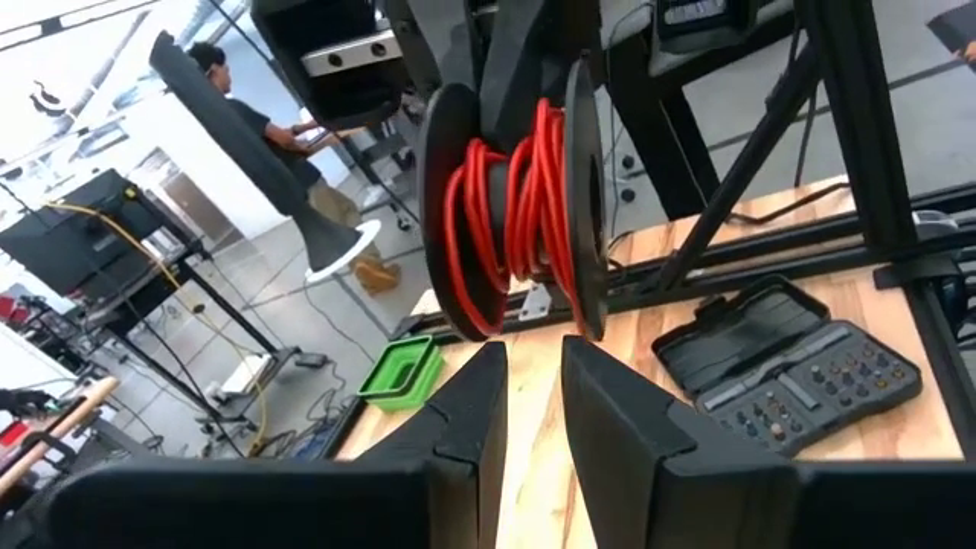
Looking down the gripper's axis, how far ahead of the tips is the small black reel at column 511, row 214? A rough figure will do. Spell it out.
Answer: Nineteen millimetres
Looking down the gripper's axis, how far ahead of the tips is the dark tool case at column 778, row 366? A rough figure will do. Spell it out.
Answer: Two hundred ninety-seven millimetres
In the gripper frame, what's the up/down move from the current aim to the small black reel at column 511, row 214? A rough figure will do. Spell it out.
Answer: Thirty millimetres up
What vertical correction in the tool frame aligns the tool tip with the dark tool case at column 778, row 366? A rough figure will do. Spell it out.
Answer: One hundred seventy-two millimetres down
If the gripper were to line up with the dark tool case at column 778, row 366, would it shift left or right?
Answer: Right
